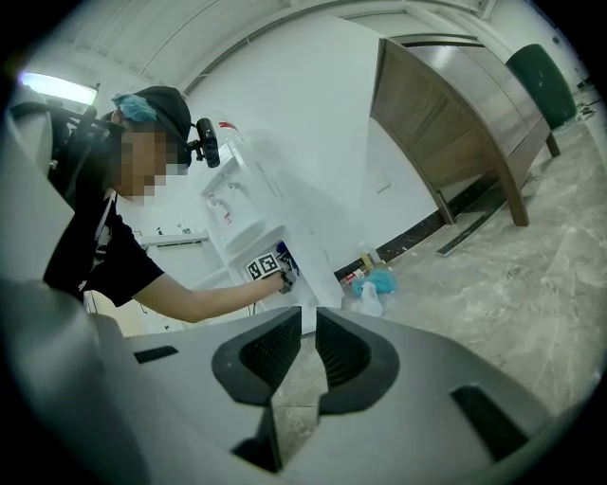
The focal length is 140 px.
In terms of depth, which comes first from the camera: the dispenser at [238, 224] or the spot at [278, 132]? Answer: the dispenser at [238, 224]
